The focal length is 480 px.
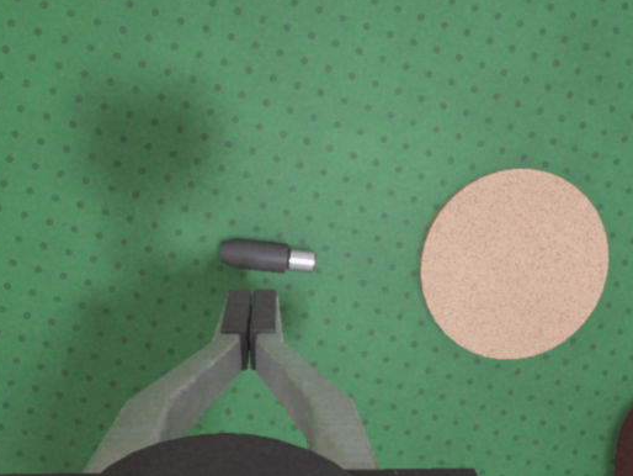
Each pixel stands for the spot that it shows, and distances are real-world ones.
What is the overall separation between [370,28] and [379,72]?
20 mm

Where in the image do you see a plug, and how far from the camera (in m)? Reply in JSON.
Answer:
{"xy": [266, 257], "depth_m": 0.217}

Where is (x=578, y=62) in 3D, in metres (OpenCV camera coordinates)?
(0.125, -0.084, 0.234)

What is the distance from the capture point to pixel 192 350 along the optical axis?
0.234 meters

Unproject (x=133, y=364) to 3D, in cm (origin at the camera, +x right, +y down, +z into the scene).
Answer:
(-8.9, 6.1, 23.2)

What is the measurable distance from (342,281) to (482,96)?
0.110 m

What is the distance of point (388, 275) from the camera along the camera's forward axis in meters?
0.239

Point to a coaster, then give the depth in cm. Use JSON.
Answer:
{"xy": [514, 263], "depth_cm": 24.1}

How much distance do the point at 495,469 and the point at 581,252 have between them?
12.2 cm

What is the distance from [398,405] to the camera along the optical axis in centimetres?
25.0

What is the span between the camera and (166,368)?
0.234 metres

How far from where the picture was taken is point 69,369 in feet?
0.750

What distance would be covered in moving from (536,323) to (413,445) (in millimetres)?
89

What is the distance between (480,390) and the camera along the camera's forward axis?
25.4 centimetres

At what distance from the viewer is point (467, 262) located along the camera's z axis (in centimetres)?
23.8

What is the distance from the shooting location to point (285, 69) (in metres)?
0.220
